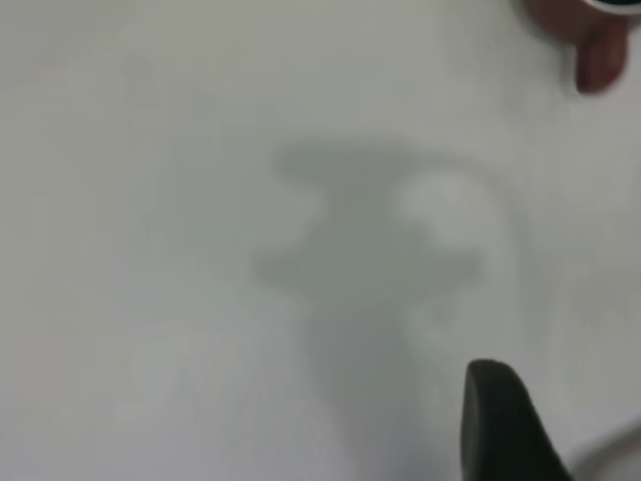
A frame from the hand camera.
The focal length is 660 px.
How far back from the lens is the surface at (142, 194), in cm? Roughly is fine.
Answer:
53 cm
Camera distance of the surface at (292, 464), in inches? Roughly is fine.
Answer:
21 in
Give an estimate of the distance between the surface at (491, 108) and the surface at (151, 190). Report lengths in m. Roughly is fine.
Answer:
0.27 m
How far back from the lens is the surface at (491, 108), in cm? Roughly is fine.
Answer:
49 cm
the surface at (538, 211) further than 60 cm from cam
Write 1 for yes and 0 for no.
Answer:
0
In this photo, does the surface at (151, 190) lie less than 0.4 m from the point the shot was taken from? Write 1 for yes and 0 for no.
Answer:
0
